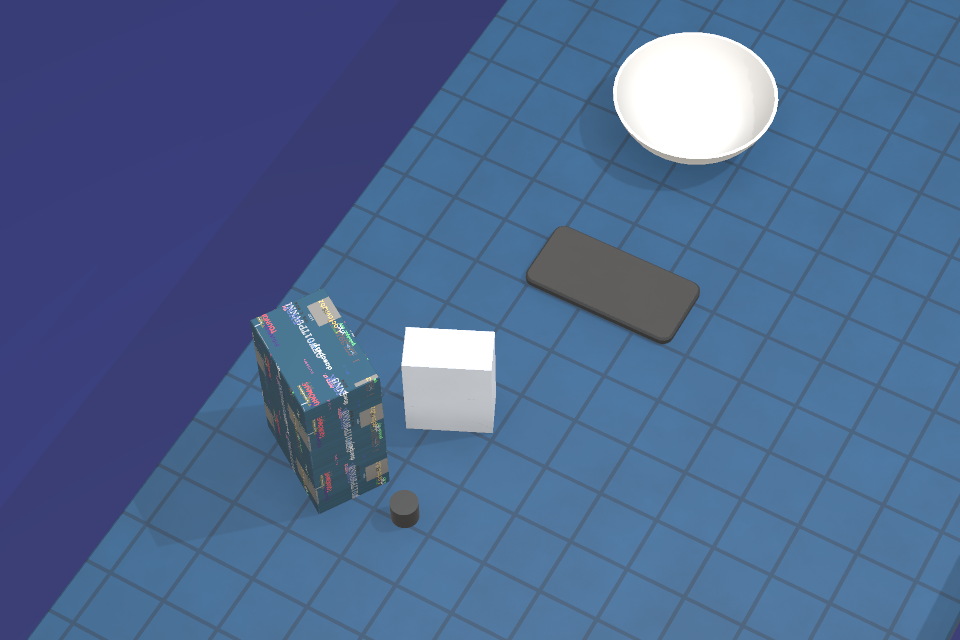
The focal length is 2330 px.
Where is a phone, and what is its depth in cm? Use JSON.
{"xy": [613, 284], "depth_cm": 201.1}
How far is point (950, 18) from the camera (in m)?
2.188
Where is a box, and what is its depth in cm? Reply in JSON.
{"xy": [449, 379], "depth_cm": 187.4}
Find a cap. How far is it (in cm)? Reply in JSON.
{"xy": [404, 508], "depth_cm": 187.4}
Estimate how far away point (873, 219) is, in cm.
205.6
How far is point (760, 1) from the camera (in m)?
2.204
